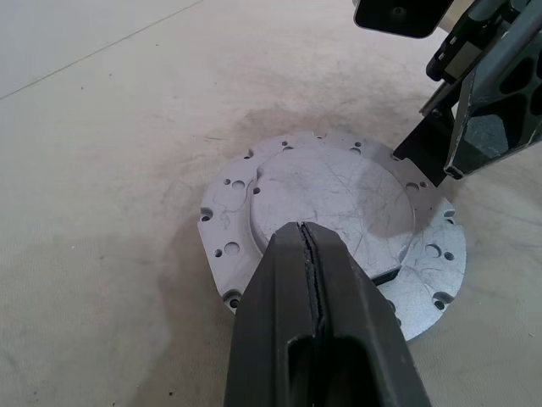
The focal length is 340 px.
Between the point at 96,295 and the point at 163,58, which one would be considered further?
the point at 163,58

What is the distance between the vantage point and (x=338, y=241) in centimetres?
8.5

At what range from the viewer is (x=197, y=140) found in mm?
198

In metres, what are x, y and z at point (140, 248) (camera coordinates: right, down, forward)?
(-0.057, 0.019, 0.145)

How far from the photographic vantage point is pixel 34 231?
0.150 metres

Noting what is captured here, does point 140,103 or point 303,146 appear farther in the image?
point 140,103

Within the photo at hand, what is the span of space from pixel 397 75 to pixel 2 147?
277mm

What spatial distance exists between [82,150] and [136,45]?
0.138 metres

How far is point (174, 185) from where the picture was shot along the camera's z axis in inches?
6.78

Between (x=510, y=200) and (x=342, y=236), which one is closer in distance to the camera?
(x=342, y=236)

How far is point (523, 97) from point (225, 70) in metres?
0.204

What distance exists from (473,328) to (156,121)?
0.199 meters

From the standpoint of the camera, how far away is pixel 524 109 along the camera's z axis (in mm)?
101

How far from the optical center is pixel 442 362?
0.387 feet

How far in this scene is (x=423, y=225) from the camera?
118 millimetres

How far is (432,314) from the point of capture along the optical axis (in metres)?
0.103

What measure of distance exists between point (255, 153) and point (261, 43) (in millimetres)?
194

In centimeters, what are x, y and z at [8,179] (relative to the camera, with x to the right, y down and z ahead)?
(-13.8, -1.4, 17.2)

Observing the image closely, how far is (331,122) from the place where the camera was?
21.7 cm

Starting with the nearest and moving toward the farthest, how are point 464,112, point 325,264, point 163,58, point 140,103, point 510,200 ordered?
1. point 325,264
2. point 464,112
3. point 510,200
4. point 140,103
5. point 163,58

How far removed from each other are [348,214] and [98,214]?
116 millimetres

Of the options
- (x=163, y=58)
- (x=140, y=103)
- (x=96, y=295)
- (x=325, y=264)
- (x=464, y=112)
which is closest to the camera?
(x=325, y=264)

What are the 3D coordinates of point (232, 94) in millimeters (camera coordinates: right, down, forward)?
(-27, -78, 234)
